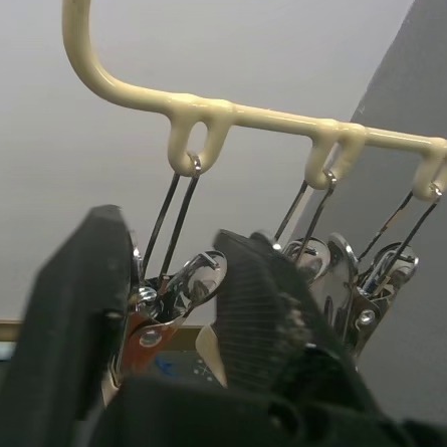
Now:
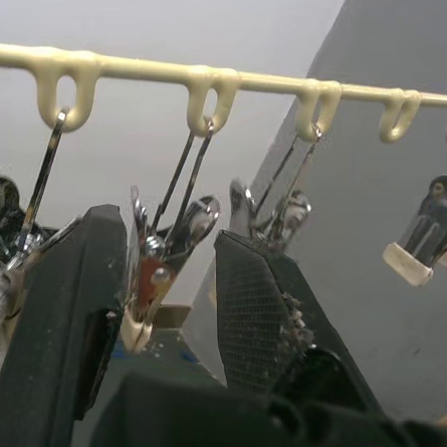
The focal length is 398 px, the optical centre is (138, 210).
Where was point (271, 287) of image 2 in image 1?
on the gripper
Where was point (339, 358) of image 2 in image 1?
on the gripper
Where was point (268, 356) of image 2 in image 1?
on the gripper
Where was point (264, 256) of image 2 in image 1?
on the gripper
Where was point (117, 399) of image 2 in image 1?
on the gripper
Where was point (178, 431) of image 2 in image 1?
on the gripper
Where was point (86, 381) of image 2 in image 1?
on the gripper
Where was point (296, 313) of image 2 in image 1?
on the gripper
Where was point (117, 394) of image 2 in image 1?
on the gripper
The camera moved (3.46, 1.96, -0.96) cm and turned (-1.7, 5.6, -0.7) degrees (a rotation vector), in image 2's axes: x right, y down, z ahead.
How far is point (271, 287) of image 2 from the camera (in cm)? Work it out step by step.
Same point in image 1: it moves with the camera, so can't triangulate
Depth: about 7.3 cm
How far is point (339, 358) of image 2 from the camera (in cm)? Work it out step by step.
Same point in image 1: it moves with the camera, so can't triangulate
Depth: about 6.1 cm
